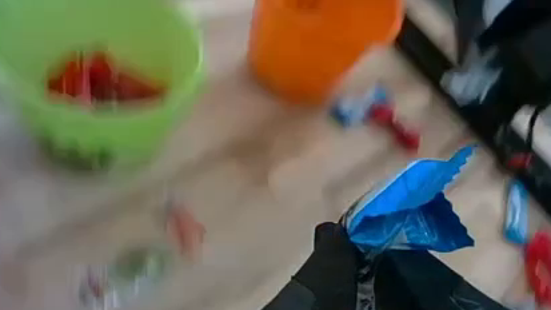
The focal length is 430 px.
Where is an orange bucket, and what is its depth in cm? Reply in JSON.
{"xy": [328, 11], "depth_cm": 54.1}
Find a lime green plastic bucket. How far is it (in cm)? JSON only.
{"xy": [59, 8], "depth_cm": 34.7}
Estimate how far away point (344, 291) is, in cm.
7.0
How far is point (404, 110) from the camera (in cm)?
60.3
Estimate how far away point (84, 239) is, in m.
0.346
